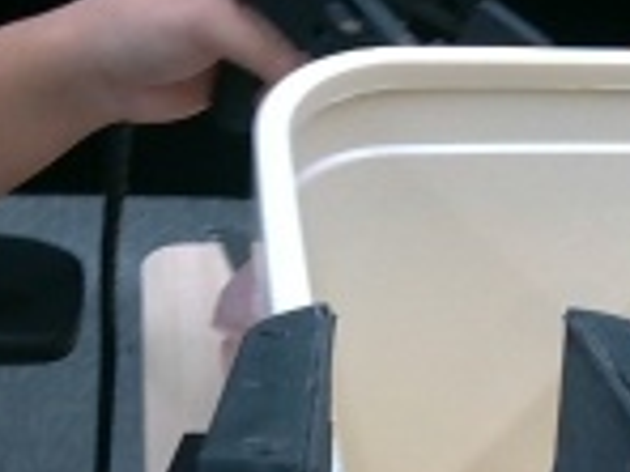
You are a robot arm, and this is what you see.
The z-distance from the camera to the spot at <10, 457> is 1.251 meters.
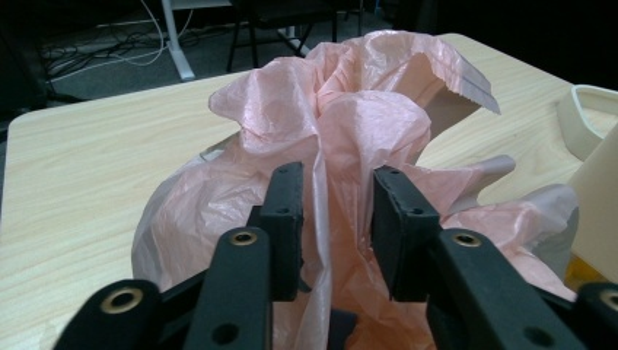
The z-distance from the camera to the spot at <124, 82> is 1.627 meters.
